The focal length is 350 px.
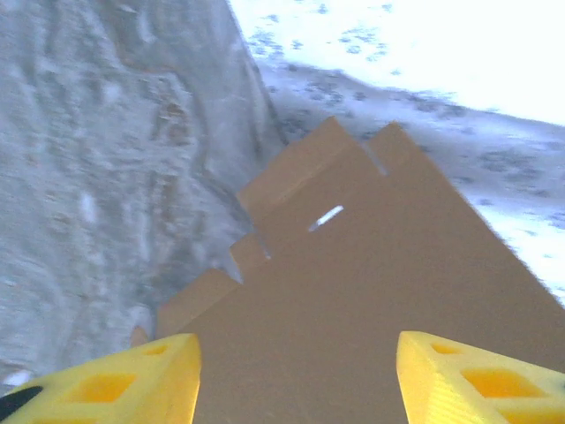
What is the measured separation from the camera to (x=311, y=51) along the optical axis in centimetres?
36.4

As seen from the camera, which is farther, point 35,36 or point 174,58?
point 174,58

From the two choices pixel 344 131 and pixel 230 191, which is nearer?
pixel 344 131

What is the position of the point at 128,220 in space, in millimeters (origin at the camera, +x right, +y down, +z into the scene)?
(-169, 8, 369)

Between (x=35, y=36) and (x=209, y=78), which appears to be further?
(x=209, y=78)

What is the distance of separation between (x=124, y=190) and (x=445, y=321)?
32.2 centimetres

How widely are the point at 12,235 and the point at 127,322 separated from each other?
0.534ft

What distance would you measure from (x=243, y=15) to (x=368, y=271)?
12.10 inches

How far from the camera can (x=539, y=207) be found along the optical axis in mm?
331

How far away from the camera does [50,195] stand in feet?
1.008

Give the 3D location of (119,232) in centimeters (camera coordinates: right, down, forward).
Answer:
(-17.7, 2.1, 36.5)

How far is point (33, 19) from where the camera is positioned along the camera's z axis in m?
0.264

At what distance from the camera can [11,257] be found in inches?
11.77

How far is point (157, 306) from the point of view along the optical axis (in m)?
0.430

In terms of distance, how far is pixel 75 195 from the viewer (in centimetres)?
32.3

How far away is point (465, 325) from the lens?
0.852 ft

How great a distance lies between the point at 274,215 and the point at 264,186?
0.110 feet

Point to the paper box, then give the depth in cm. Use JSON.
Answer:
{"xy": [371, 292], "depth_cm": 29.6}
